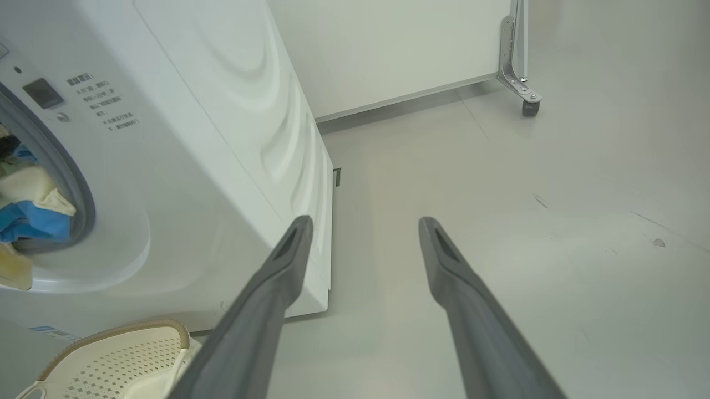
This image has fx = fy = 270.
### Is the gap between the camera and the surface at x=518, y=88 smaller than 100 cm? Write 1 for yes and 0 for no.
1

### Is the gap between the camera and the surface at x=553, y=124 smaller than 100 cm? Write 1 for yes and 0 for no.
1

### Is the gap between the camera and the surface at x=414, y=354 smaller than 100 cm? Write 1 for yes and 0 for no.
1

### Is the gap between the camera and the surface at x=54, y=364 smaller than 81 cm? Write 1 for yes and 0 for no.
1

### Is the gap between the camera and the surface at x=349, y=359 smaller than 100 cm? Write 1 for yes and 0 for no.
1

### Is the gap between the camera and the surface at x=260, y=235 smaller than 70 cm? Write 1 for yes and 0 for no.
1

### distance camera the surface at x=645, y=363
Give it in centimeters.
31.9 cm

### Distance between the surface at x=349, y=359 and the surface at x=645, y=363 please
Give it in centimeters.
39.2 cm

